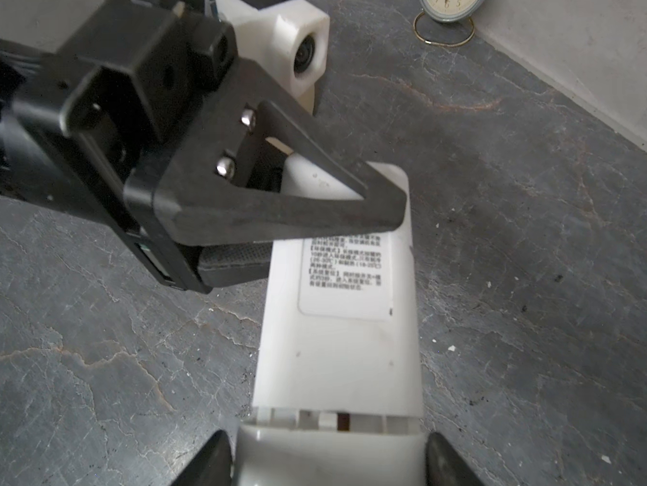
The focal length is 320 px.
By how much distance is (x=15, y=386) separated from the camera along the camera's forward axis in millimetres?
309

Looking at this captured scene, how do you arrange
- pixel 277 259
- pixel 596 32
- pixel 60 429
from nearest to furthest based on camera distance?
pixel 277 259, pixel 60 429, pixel 596 32

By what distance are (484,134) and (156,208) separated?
37.3 cm

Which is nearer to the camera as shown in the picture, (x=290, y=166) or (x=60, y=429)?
(x=290, y=166)

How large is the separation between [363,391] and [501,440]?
0.243m

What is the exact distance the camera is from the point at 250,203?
0.337 feet

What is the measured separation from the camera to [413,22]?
1.431 ft

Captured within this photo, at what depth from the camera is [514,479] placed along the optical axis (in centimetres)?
24.9

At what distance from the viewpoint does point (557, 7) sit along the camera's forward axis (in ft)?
1.200

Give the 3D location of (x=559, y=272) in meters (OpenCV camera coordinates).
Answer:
(0.227, 0.027, 0.306)

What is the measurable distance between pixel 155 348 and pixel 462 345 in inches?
11.45

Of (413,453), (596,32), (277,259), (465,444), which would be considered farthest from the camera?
(596,32)

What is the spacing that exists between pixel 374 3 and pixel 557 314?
430 millimetres

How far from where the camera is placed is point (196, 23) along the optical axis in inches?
4.40

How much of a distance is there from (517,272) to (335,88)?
0.287 meters

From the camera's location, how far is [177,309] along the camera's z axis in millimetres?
324

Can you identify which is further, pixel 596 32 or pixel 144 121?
pixel 596 32

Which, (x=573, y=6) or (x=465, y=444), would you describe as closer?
(x=465, y=444)

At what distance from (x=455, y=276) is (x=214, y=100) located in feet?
0.889

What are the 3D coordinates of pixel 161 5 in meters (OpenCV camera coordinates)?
(-0.048, -0.066, 0.101)

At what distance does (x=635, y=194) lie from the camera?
1.077ft

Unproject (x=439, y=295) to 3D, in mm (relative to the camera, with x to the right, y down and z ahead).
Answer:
(112, 48, 307)

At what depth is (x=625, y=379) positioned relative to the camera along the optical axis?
268 millimetres
